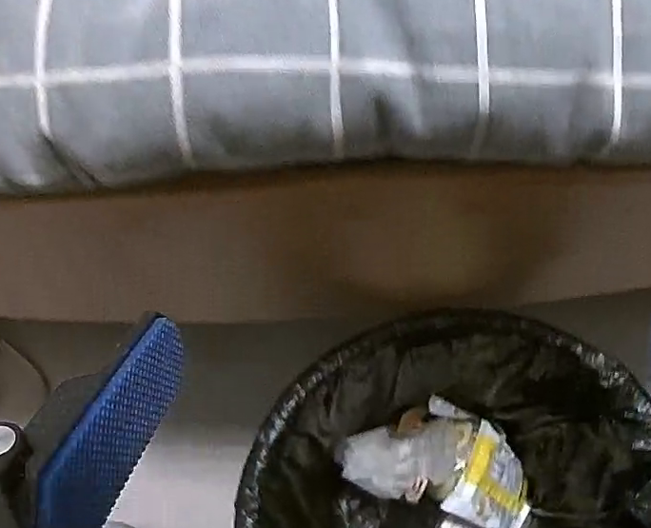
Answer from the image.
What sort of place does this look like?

Floor beside what looks like a bed

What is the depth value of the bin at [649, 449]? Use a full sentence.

As far as I can tell, the bin at [649, 449] is 33.2 centimeters from the camera.

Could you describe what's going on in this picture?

A round bin with a black liner stands at the lower right, holding some crumpled litter, including a white and yellow wrapper. Grey fabric with a white grid pattern runs across the top, above a plain brownish panel. A blue textured gripper finger pokes in from the lower left.

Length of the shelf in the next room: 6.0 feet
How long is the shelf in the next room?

6.0 feet

